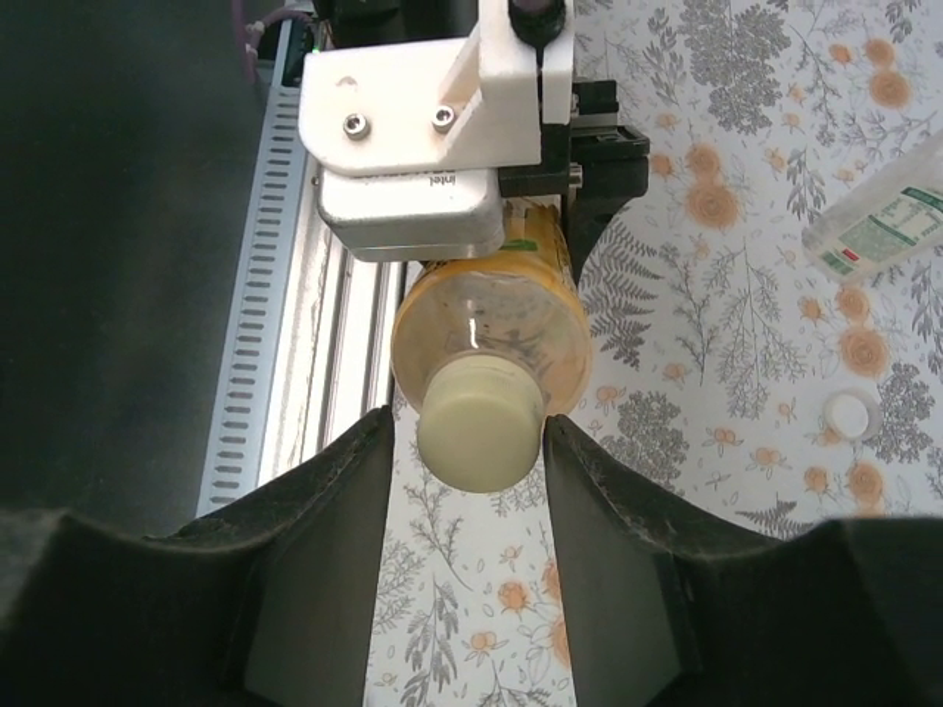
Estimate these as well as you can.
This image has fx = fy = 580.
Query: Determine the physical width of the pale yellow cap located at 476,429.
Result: Roughly 1.1 inches
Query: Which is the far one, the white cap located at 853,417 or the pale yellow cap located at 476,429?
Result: The white cap
